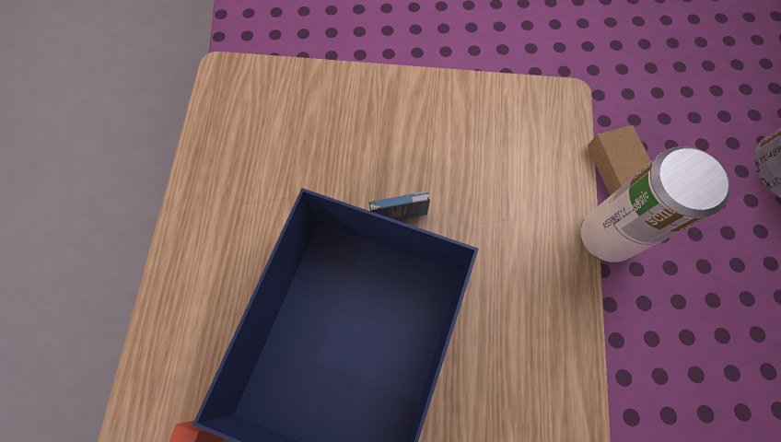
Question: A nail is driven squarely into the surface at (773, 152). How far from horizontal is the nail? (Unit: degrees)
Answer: 1

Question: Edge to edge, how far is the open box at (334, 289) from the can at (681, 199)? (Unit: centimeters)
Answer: 11.5

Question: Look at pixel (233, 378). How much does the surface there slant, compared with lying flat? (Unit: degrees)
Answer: 90

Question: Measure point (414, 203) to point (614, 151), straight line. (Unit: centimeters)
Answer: 20.0

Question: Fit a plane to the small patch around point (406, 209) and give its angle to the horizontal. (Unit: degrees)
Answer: 90

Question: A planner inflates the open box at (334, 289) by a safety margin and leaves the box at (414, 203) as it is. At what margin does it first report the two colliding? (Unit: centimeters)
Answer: 1.3

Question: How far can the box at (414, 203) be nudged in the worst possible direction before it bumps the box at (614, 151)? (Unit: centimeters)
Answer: 17.7

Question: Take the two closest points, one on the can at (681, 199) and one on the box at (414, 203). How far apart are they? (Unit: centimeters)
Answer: 14.4

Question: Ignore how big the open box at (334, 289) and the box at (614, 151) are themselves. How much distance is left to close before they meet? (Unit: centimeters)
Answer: 16.3

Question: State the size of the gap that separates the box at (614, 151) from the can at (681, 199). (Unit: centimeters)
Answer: 1.1

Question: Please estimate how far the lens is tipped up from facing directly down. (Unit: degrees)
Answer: 19

